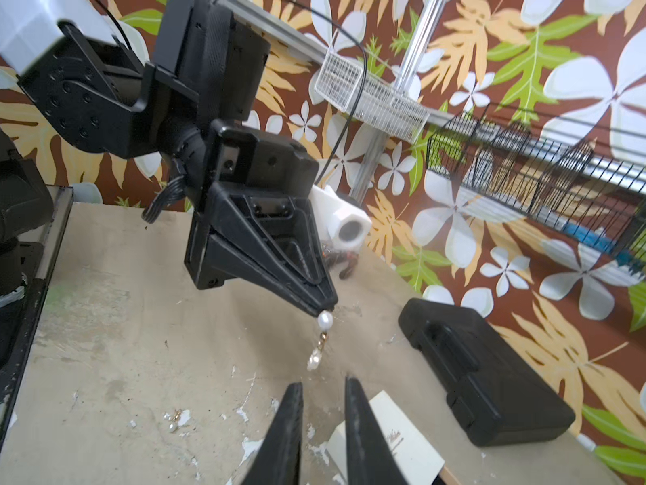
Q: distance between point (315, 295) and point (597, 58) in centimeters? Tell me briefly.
Point (597, 58) lies at a distance from point (315, 295) of about 68.9 centimeters.
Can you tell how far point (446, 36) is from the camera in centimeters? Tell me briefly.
The distance between the lens and point (446, 36) is 71.2 centimeters.
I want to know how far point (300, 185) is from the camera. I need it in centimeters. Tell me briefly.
From where the picture was taken, point (300, 185) is about 18.6 centimeters away.
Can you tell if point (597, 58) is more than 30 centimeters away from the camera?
Yes.
